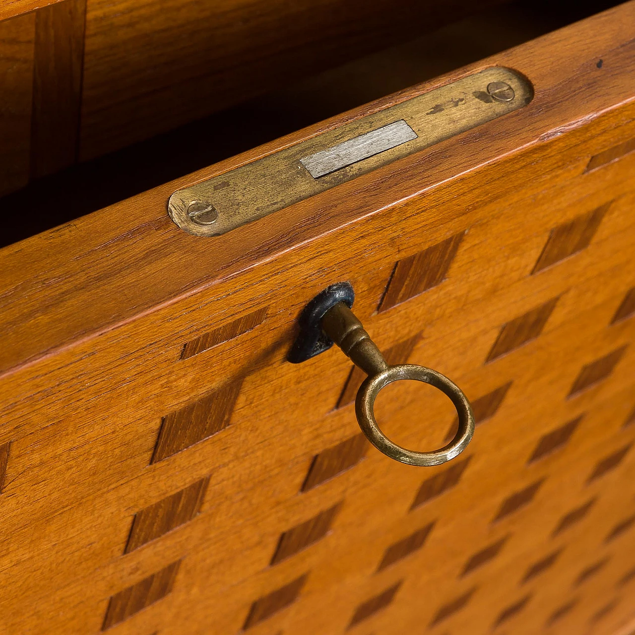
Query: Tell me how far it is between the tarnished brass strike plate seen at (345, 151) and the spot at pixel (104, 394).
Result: 2.5 inches.
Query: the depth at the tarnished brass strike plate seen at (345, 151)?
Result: 10.0 inches.
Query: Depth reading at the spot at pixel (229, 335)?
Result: 9.6 inches.
